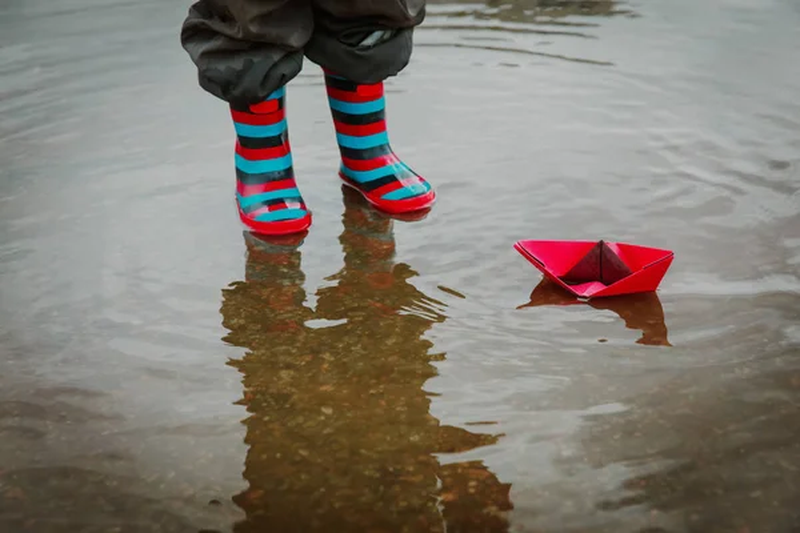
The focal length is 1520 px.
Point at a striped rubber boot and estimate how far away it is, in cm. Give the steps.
Pixel: (267, 169)
Endpoints: (258, 104), (276, 233)
Size in pixels = sqrt((276 - 258)^2 + (233 - 104)^2) = 130 px
Real size: about 18.3 cm
Distance from the camera = focal length * real size / size in pixels = 1520 * 18.3 / 130 = 214.0 cm
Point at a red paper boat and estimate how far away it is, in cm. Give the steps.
Pixel: (598, 265)
Endpoints: (516, 249), (666, 272)
Size in pixels = sqrt((666 - 516)^2 + (272 - 249)^2) = 152 px
Real size: about 18.9 cm
Distance from the camera = focal length * real size / size in pixels = 1520 * 18.9 / 152 = 189.0 cm
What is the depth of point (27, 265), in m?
2.00
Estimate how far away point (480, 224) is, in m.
2.08
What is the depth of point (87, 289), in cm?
193.7
